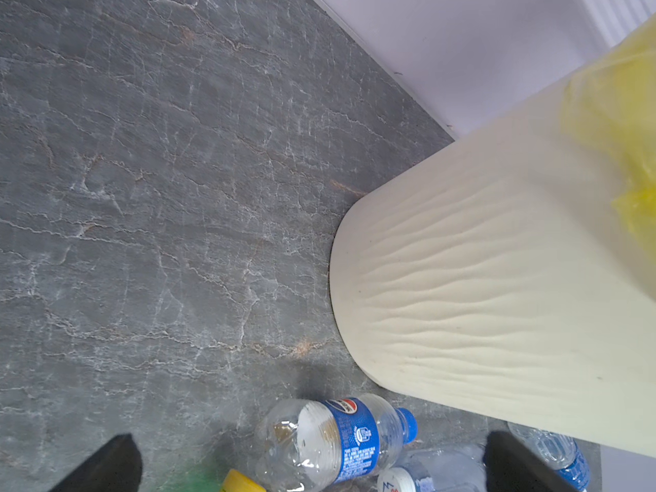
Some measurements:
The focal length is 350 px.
(1) Where along the depth axis is the bin at pixel (525, 285), counting from the camera? Answer in mm. Roughly is fine. Reply in plain English.
Solution: 188mm.
(2) Give the horizontal offset in the image from the fingertips to the bin at pixel (525, 285). Answer in mm. Roughly is fine. Reply in plain English.
Solution: 122mm right.
